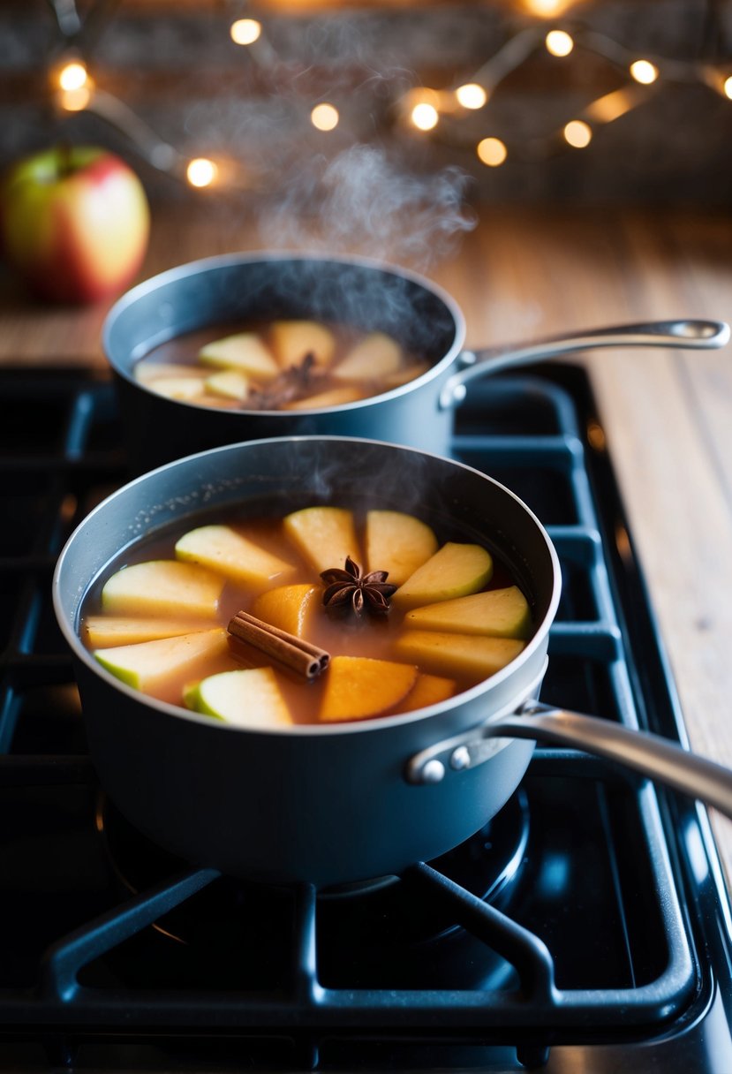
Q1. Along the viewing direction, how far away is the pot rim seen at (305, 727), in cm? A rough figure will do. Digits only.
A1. 58

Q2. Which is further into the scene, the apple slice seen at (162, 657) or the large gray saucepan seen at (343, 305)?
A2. large gray saucepan

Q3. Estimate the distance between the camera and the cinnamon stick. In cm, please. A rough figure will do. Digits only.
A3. 67

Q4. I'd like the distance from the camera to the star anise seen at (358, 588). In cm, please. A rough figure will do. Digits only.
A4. 71

